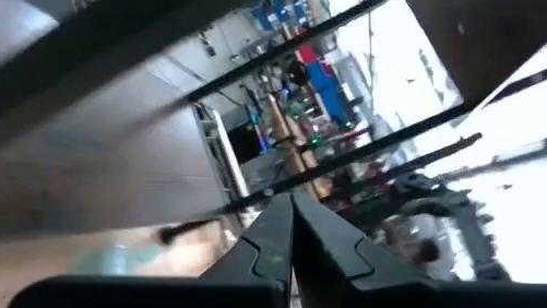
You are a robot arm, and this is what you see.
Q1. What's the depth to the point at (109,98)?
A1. around 354 millimetres

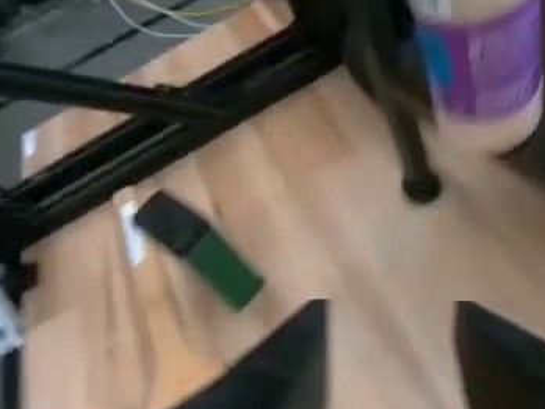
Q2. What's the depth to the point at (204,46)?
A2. around 611 millimetres

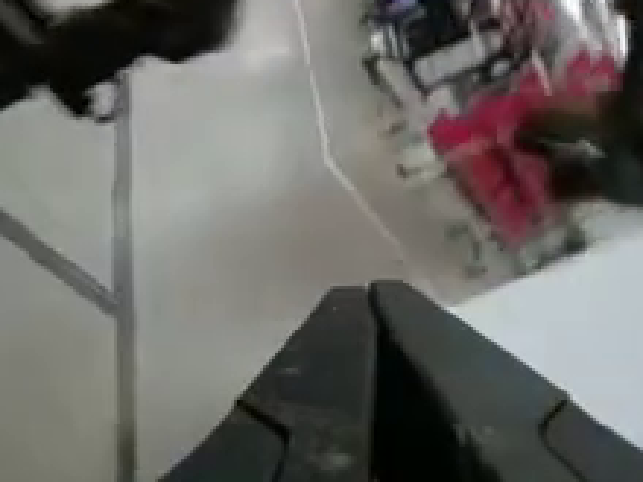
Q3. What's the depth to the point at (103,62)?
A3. around 749 millimetres

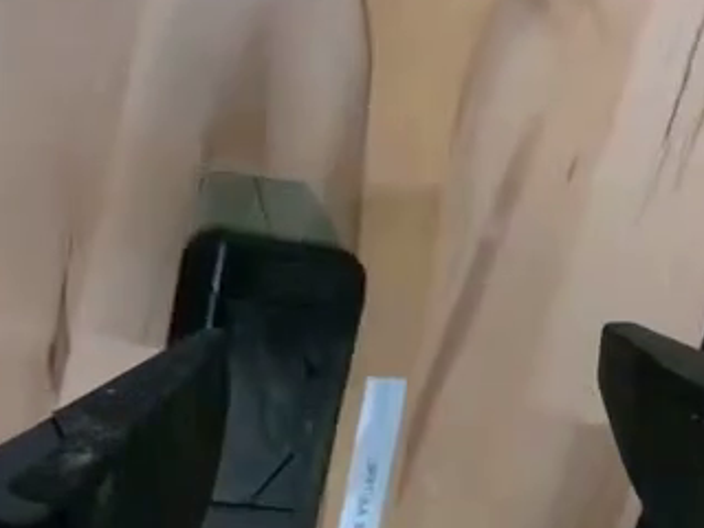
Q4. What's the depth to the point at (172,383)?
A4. around 82 millimetres

